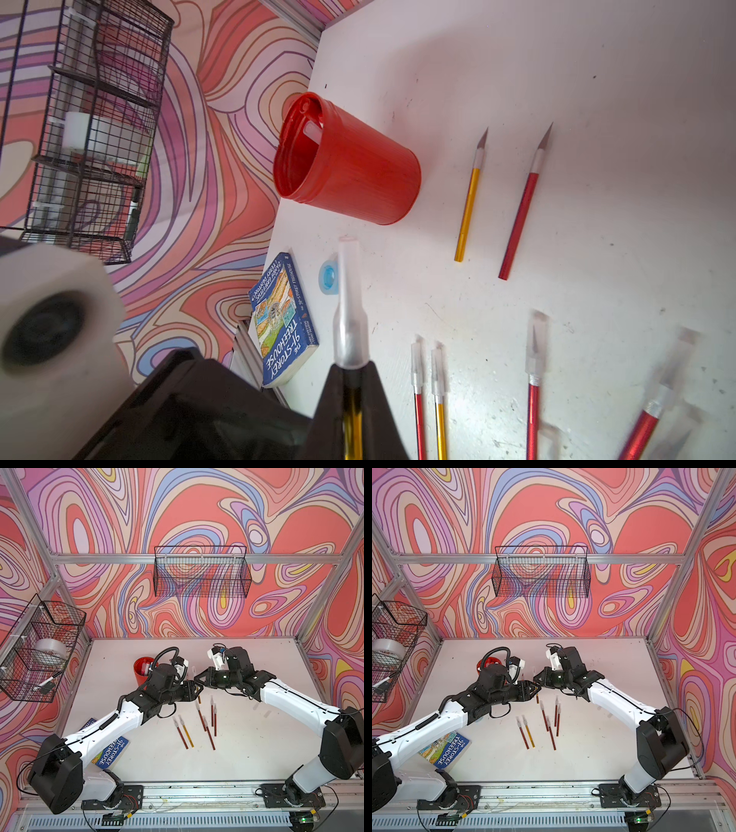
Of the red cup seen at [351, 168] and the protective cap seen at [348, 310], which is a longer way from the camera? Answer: red cup
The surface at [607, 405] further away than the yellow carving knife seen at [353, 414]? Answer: Yes
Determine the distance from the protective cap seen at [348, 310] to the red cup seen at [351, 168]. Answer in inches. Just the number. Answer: 7.1
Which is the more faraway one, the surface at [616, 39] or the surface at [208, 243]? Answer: surface at [208, 243]
